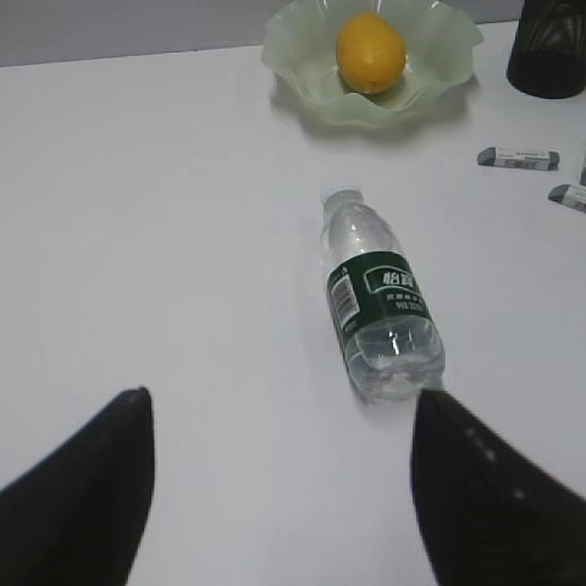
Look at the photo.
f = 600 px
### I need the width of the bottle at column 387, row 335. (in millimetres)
Probably around 58 millimetres.

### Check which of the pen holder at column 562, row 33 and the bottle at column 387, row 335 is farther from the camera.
The pen holder is more distant.

